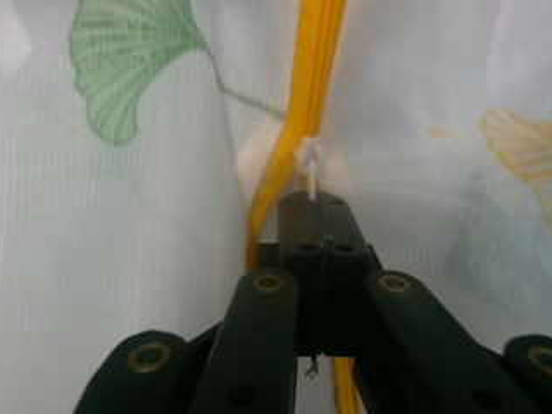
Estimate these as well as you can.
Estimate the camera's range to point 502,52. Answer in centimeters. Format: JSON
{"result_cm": 12.9}
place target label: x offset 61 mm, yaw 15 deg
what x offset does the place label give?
61 mm
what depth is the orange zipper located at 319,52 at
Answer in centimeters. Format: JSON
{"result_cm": 10.1}
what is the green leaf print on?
The green leaf print is on the white fabric.
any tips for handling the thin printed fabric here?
pull gently, don't snag it
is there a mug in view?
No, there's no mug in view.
